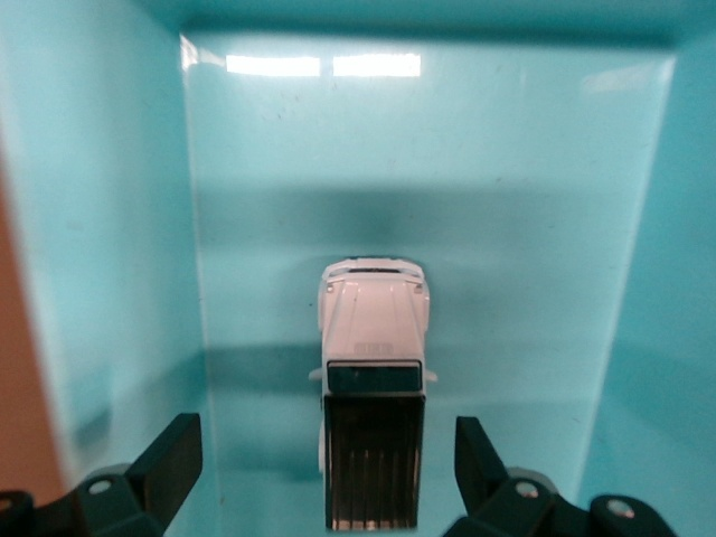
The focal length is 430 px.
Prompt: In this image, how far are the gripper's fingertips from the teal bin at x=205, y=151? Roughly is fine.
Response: ~14 cm

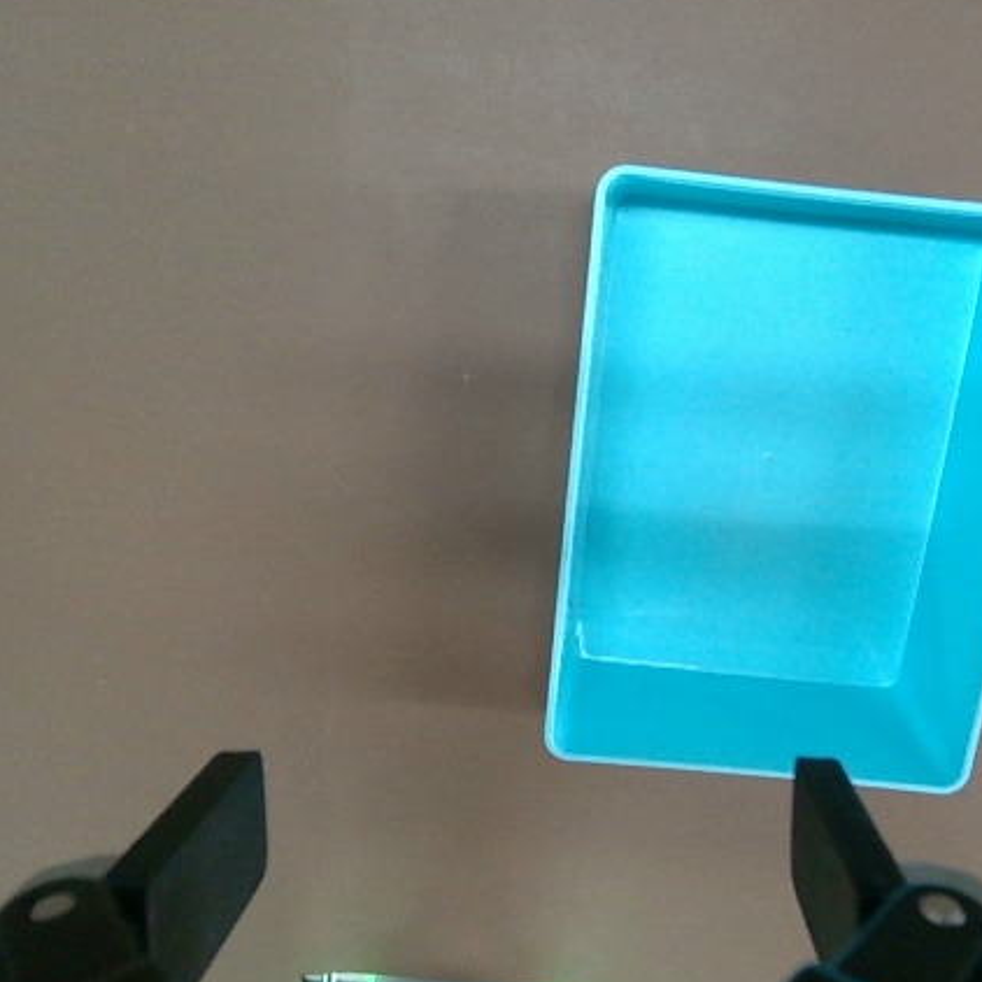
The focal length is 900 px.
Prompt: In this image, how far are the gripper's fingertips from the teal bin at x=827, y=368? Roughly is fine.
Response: ~43 cm

